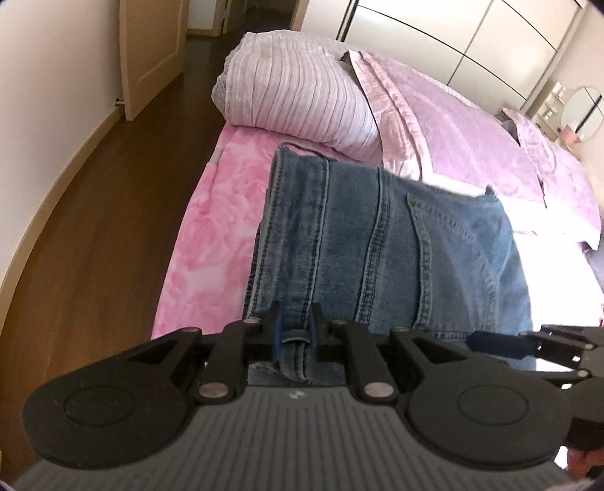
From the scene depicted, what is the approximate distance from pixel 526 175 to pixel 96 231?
4.945 ft

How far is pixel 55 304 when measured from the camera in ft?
2.336

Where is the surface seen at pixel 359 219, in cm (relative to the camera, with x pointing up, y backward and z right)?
(2.0, -20.5, 4.7)

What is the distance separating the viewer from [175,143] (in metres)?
1.241

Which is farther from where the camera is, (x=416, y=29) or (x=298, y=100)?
(x=416, y=29)

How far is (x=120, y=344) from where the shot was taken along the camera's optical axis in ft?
2.409

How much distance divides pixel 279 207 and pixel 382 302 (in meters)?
0.093

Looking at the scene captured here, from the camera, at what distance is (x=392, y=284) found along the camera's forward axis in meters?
0.186

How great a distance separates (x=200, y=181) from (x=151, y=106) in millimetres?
1314

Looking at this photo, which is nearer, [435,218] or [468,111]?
[435,218]

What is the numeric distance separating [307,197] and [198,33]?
9.800 ft

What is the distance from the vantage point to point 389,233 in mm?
208

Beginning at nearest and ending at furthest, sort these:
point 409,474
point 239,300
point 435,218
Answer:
point 409,474 < point 435,218 < point 239,300

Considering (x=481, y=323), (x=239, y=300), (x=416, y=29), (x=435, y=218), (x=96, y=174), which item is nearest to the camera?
(x=481, y=323)

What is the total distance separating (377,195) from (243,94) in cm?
40.2

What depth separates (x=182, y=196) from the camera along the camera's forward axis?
42.55 inches

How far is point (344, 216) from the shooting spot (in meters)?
0.202

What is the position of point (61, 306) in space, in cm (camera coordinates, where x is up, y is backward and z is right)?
(-20.9, -71.8, -81.1)

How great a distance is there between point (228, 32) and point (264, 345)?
3.311 meters

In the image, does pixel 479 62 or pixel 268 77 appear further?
pixel 479 62

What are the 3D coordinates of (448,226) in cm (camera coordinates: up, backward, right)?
(2.0, -25.7, 15.4)

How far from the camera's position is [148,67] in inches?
47.52

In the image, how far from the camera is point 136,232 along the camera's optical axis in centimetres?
94.6
